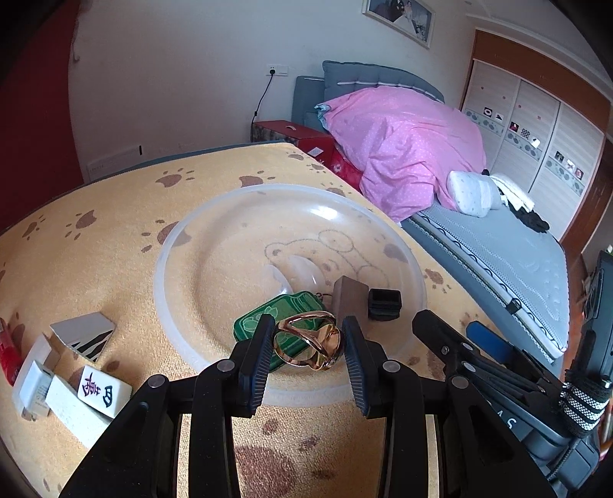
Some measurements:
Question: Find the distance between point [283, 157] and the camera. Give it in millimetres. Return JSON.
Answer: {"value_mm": 401}

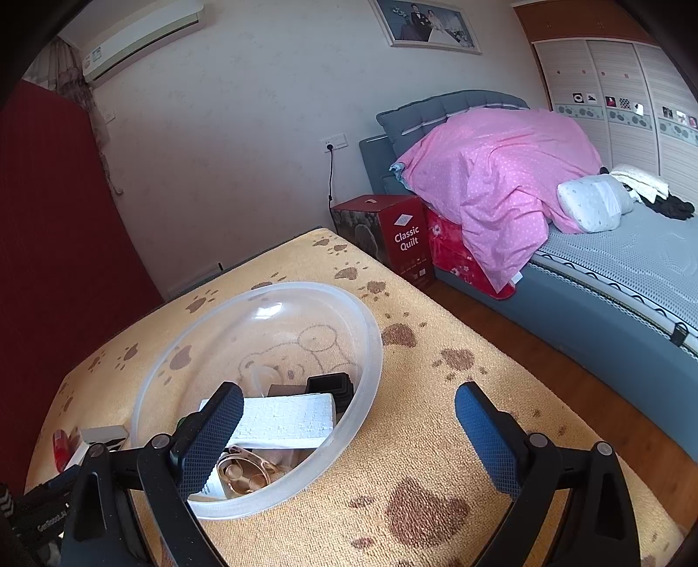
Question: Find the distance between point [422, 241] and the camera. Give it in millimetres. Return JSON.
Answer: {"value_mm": 1339}

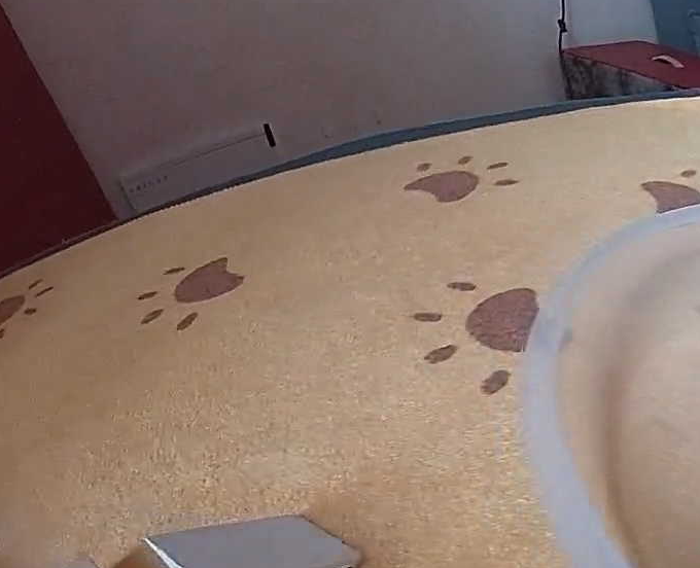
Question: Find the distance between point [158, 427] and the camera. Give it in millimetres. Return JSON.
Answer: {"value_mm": 243}

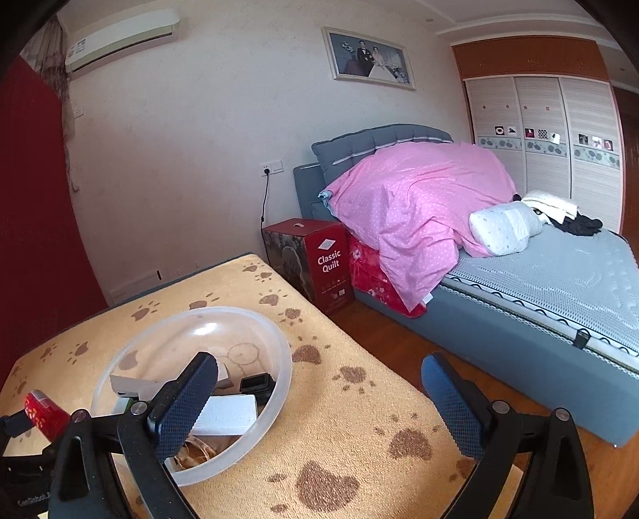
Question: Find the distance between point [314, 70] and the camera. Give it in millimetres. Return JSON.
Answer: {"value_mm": 1615}

